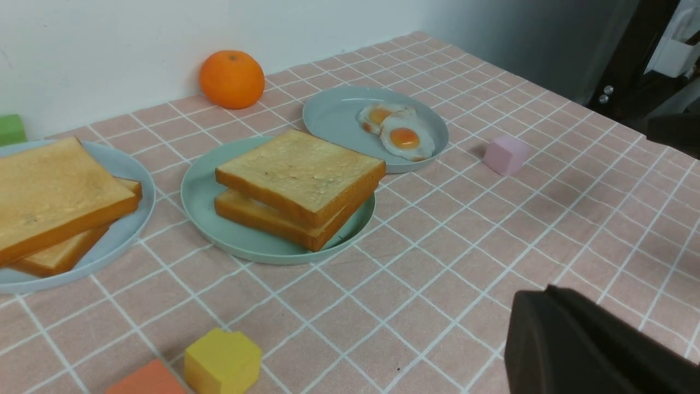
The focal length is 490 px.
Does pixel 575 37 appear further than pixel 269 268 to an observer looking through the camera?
Yes

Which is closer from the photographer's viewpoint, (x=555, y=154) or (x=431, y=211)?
(x=431, y=211)

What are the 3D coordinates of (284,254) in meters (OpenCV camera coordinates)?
(-0.061, 0.046, 0.441)

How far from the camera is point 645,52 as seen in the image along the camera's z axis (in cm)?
82.6

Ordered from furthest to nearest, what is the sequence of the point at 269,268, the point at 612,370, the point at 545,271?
1. the point at 545,271
2. the point at 269,268
3. the point at 612,370

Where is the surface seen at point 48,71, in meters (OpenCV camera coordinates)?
(-0.303, -0.132, 0.495)

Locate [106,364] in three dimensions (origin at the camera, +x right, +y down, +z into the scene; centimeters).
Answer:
(-17.0, 11.1, 34.3)

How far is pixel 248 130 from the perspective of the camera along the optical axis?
0.59 m

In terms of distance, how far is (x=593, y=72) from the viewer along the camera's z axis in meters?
1.86

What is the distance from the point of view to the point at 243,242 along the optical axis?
0.45 m

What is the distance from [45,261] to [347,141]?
34.5 centimetres

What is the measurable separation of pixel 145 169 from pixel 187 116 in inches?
5.67

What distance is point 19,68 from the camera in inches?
18.65

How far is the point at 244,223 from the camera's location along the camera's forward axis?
18.14 inches

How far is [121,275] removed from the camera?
40.2 centimetres

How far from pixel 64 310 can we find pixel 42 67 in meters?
0.26

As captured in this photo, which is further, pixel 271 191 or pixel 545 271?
pixel 545 271

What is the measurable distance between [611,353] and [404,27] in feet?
2.87

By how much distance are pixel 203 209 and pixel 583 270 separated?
14.86 inches

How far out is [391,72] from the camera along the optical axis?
786mm

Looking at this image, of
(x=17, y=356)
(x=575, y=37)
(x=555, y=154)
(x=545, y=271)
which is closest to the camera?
(x=17, y=356)

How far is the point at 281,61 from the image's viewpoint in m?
0.72

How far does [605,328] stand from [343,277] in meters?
0.35
